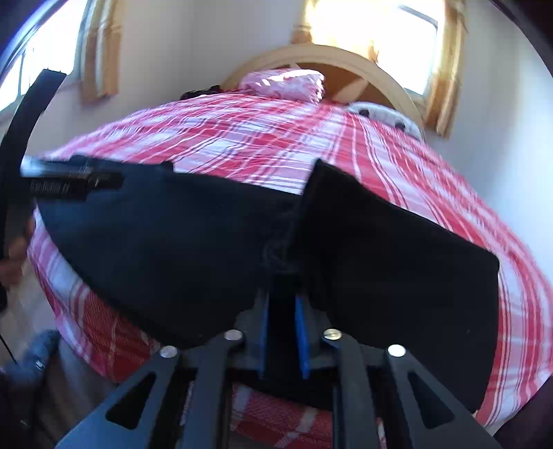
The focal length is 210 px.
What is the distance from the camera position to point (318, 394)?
0.10m

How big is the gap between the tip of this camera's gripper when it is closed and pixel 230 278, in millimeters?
38

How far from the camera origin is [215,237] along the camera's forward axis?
0.16 meters

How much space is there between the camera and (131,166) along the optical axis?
238 mm

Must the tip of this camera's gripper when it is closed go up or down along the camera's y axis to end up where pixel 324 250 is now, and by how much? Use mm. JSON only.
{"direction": "up", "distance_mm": 29}

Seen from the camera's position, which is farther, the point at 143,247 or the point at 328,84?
the point at 328,84

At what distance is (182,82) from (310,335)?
97.51 inches

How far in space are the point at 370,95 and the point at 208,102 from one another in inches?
53.31

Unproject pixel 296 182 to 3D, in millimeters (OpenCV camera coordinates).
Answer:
(20, -65, 241)

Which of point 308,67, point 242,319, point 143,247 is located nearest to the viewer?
point 242,319

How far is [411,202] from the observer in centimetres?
24.1

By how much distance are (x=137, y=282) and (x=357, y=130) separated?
33.50 inches

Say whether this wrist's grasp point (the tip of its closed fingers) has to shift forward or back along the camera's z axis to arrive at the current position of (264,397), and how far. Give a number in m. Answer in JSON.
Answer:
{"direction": "back", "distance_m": 0.027}

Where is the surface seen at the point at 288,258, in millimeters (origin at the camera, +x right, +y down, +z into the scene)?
(6, 12, 131)

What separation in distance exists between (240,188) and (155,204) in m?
0.09

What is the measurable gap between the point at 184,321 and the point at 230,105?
0.95m

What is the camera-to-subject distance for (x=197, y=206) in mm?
180

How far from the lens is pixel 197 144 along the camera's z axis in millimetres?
362

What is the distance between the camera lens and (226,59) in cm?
144.8

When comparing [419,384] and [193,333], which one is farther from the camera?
[193,333]

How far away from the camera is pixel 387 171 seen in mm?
377

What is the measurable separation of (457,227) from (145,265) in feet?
1.17

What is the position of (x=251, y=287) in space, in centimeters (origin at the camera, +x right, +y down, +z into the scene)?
(-1.8, 3.3, 13.8)

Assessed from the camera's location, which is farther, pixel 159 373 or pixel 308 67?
pixel 308 67

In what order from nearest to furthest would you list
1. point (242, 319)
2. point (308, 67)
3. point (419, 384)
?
point (419, 384)
point (242, 319)
point (308, 67)

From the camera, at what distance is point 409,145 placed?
2.643ft

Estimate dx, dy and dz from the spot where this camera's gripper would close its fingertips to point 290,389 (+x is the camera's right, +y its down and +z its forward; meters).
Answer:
(0.005, 0.050, -0.029)
